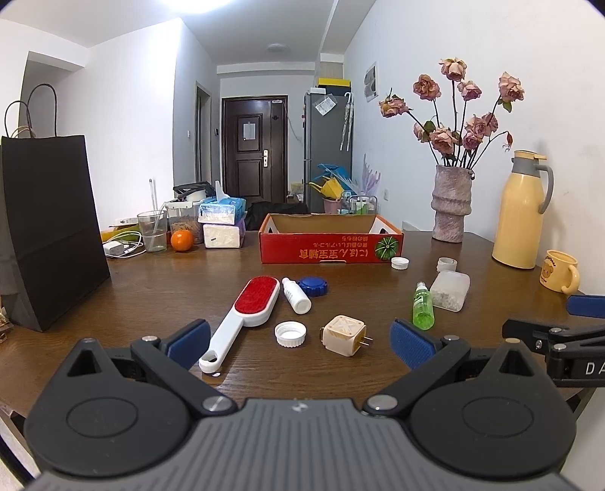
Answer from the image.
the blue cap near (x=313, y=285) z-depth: 49.4 cm.
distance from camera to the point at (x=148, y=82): 233.2 cm.
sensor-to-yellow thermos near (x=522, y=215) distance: 56.5 cm.
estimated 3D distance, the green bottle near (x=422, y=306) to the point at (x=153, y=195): 298.1 cm.
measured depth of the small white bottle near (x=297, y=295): 44.1 cm.
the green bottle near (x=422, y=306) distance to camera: 39.2 cm.
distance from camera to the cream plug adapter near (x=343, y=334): 32.9 cm.
